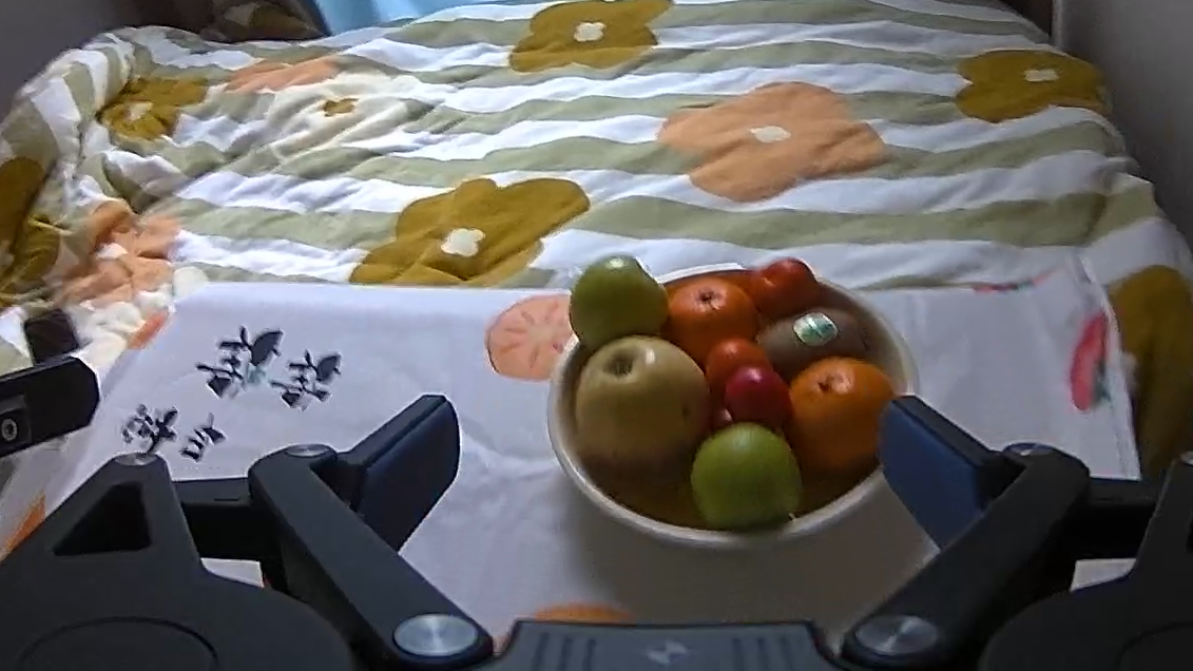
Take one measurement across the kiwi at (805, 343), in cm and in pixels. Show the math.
Actual span ≈ 5.6 cm
Endpoints: (768, 355), (861, 326)
Span in the image = √((861 − 768)² + (355 − 326)²) = 97 px
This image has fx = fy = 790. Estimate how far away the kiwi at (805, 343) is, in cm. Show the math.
Distance from the camera = focal length × actual span ÷ span in the image = 790 × 5.6 ÷ 97 = 45.6 cm
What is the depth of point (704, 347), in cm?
44.2
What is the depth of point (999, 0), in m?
1.480
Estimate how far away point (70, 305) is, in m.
0.908
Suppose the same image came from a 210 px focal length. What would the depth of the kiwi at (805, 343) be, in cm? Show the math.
Distance from the camera = focal length × actual span ÷ span in the image = 210 × 5.6 ÷ 97 = 12.1 cm
